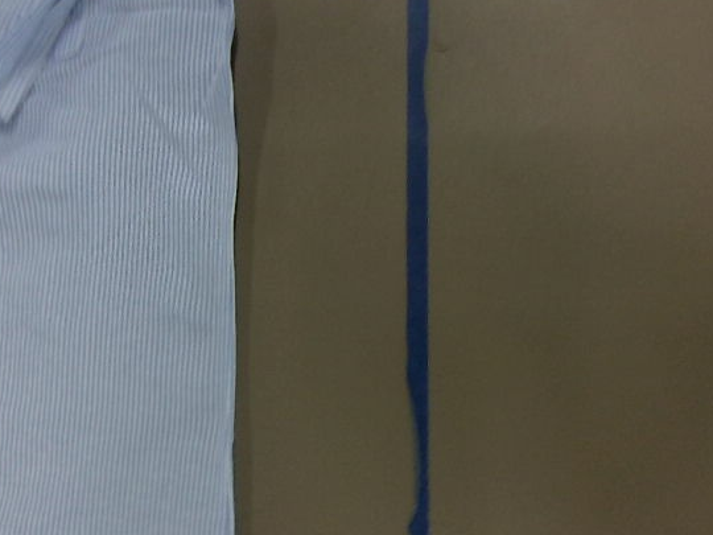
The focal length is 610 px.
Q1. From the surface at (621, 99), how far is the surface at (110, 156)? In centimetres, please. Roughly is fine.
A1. About 24 centimetres.

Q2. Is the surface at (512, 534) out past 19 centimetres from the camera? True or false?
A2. True.

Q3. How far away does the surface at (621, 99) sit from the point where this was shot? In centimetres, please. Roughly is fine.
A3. About 27 centimetres.

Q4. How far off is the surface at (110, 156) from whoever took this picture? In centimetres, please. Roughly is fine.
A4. About 30 centimetres.

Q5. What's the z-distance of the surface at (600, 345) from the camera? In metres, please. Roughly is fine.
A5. About 0.26 metres.

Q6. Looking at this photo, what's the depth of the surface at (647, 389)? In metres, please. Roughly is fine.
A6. About 0.26 metres.

